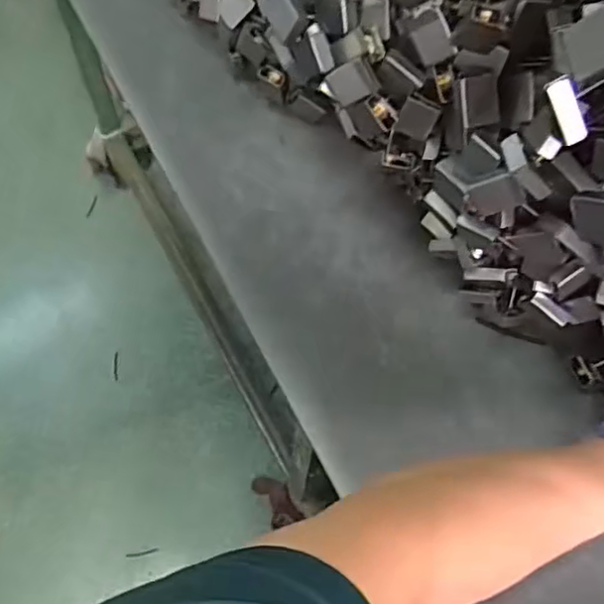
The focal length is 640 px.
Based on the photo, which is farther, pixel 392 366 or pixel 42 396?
pixel 42 396

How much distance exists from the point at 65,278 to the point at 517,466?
1.243 meters

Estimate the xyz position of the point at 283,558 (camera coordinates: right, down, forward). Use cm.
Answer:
(-0.7, 9.8, 24.3)

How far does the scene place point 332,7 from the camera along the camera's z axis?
0.461m

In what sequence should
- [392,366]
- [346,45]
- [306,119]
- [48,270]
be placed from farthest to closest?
1. [48,270]
2. [306,119]
3. [392,366]
4. [346,45]

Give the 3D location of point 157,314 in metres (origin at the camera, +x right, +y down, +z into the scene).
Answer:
(-0.308, 0.028, 1.361)

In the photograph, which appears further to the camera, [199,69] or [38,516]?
[38,516]

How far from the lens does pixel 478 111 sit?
0.425m

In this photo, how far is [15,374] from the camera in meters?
1.283

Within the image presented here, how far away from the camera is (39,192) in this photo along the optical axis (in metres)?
1.465

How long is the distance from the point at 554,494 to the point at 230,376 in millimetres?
925

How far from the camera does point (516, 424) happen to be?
522mm

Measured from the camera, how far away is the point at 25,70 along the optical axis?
1737 mm

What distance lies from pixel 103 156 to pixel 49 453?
2.220 ft

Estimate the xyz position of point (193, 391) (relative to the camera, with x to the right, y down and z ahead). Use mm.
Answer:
(-215, 177, 1268)

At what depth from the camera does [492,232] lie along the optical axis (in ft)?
1.455

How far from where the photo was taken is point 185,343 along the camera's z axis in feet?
4.293

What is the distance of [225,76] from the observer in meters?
0.687

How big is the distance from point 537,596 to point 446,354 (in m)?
0.198

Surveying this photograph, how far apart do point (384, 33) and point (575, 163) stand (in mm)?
170

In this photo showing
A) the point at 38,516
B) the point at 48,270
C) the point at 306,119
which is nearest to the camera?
the point at 306,119

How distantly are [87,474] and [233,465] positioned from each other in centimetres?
27.2
